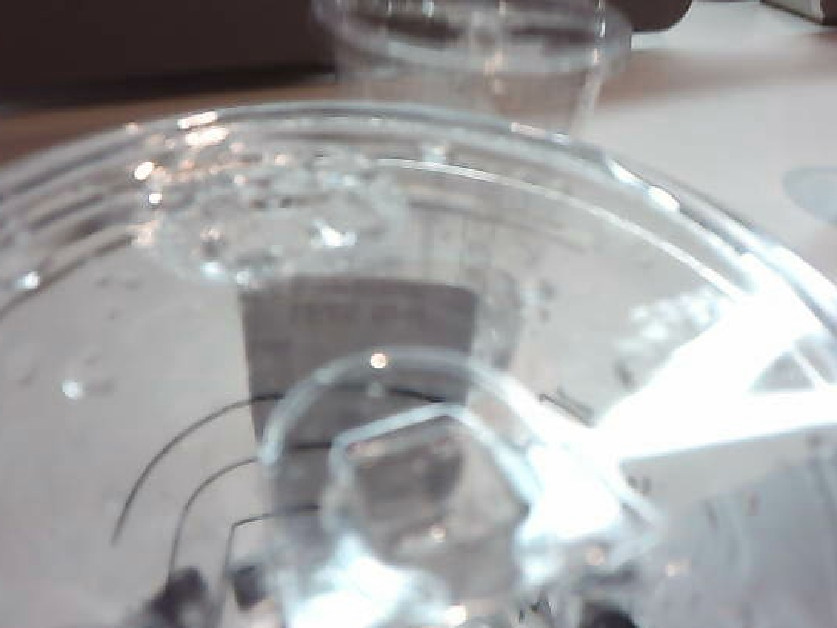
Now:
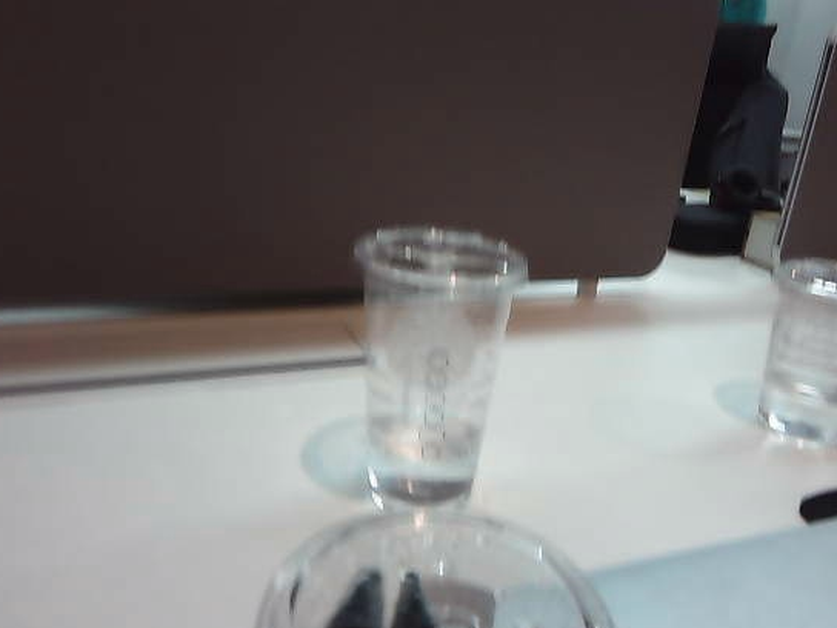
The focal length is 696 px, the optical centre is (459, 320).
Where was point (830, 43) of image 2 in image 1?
out of view
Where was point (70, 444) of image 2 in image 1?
out of view
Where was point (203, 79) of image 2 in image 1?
out of view
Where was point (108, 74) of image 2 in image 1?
out of view
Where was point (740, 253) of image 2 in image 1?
out of view
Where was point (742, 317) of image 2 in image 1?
[785, 79]
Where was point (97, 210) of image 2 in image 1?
out of view
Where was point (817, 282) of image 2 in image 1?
out of view
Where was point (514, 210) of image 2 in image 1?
out of view
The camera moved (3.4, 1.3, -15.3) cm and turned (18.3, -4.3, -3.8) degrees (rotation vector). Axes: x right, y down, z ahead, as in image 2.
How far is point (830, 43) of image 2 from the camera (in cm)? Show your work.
Match in image 1: out of view, so can't triangulate
Estimated depth ≈ 86.9 cm
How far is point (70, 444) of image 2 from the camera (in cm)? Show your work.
Match in image 1: out of view, so can't triangulate
Estimated depth ≈ 44.2 cm
